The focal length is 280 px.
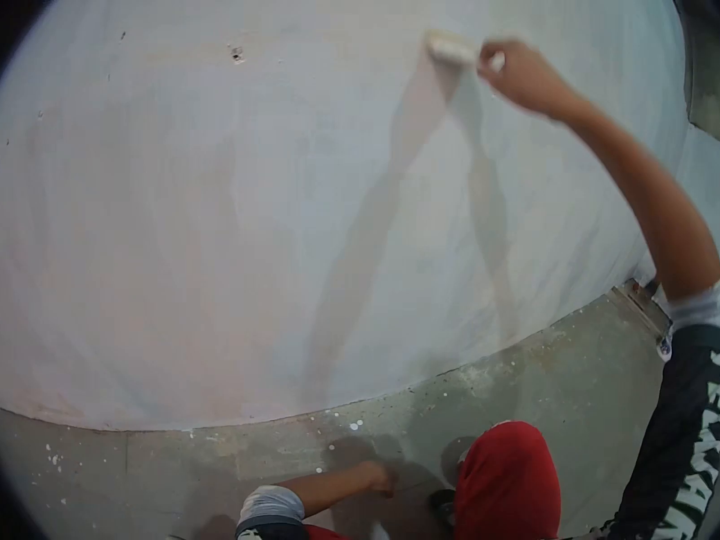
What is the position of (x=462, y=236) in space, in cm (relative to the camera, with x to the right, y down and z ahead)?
(20.4, -6.8, 52.2)

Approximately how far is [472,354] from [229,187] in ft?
3.064

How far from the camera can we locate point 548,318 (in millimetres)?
1105

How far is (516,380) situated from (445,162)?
90.9 centimetres

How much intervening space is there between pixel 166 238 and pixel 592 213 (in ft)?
3.763

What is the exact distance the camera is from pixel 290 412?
719mm

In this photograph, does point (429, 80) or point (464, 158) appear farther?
point (464, 158)

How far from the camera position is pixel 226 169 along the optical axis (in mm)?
302

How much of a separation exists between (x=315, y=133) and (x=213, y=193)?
15.0 centimetres

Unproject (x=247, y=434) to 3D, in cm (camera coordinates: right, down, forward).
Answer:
(-34.4, 48.6, 67.2)

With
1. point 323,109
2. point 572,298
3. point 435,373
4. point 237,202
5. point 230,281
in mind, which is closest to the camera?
point 323,109

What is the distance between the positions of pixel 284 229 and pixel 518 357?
1085 mm

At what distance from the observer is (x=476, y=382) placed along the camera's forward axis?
2.922 feet

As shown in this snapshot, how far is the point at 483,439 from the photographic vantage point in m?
0.359

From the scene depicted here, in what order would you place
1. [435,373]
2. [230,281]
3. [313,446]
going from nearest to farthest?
[230,281]
[313,446]
[435,373]

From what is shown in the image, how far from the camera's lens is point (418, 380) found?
0.872 meters

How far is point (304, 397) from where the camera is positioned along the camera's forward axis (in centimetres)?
69.0

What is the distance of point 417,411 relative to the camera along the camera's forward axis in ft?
2.595

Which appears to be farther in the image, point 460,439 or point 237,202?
point 460,439

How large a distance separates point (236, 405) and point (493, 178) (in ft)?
2.591

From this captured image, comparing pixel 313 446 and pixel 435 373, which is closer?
pixel 313 446

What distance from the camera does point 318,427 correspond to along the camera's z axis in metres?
0.713

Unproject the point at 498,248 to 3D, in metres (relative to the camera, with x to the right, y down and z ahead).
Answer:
(0.325, -0.052, 0.592)
